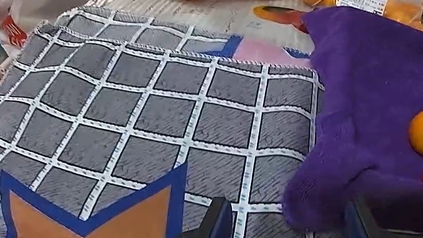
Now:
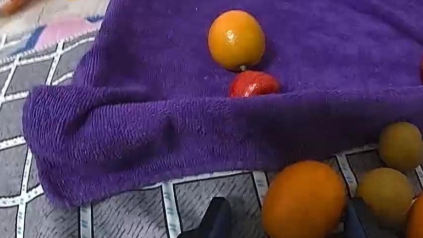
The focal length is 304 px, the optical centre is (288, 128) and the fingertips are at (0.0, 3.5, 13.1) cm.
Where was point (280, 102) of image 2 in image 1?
out of view
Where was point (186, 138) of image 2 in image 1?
[407, 208]
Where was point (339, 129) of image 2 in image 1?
out of view
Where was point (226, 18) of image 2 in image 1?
out of view
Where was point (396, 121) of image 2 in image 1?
out of view
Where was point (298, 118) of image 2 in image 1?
out of view
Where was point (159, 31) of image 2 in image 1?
[365, 99]
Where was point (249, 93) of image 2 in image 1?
out of view
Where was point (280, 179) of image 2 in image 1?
out of view
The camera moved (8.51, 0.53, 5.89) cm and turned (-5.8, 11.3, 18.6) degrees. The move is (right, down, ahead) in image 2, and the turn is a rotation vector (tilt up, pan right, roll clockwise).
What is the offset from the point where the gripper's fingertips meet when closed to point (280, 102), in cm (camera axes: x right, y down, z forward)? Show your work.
Same point in image 1: out of view, so can't triangulate
Estimated depth: about 11.9 cm
Right of the camera = (x - centre x) * depth / focal length = (280 - 288) * 11.9 / 304 = -0.3 cm
Down from the camera = (y - centre y) * depth / focal length = (102 - 128) * 11.9 / 304 = -1.0 cm
From the fingertips = (right, down, depth) - fingertips = (-0.3, -1.0, 11.9) - (0.0, 3.5, 13.1) = (-0.3, -4.5, -1.2) cm
Is that point where the fingertips would close? no
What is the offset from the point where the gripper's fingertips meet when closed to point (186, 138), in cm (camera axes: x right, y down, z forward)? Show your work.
Same point in image 1: (407, 208)
Lens distortion: too large to triangulate
Estimated depth: about 11.6 cm
Right of the camera = (x - centre x) * depth / focal length = (186 - 288) * 11.6 / 304 = -3.9 cm
Down from the camera = (y - centre y) * depth / focal length = (138 - 128) * 11.6 / 304 = 0.4 cm
From the fingertips = (right, down, depth) - fingertips = (-3.9, 0.4, 11.6) - (0.0, 3.5, 13.1) = (-3.9, -3.1, -1.5) cm
Is that point where the fingertips would close? no
